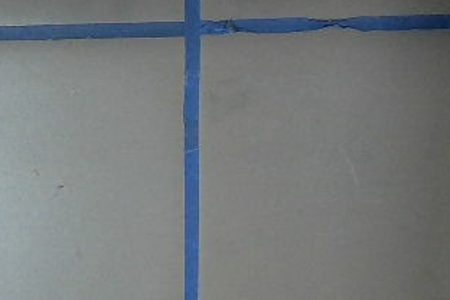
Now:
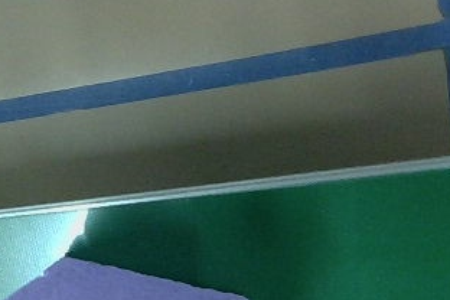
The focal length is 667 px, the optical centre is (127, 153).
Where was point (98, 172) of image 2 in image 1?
out of view
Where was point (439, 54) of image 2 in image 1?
out of view
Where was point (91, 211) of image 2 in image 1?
out of view
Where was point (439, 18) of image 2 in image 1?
out of view
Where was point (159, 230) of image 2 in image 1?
out of view
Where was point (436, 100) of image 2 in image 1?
out of view
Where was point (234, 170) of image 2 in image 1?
out of view
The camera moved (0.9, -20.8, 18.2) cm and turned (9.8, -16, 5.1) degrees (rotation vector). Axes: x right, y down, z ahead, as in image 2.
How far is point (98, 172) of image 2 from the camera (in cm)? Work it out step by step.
In image 1: out of view, so can't triangulate
Depth ≈ 28.9 cm
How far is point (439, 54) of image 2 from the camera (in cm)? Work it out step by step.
In image 1: out of view, so can't triangulate
Depth ≈ 24.5 cm
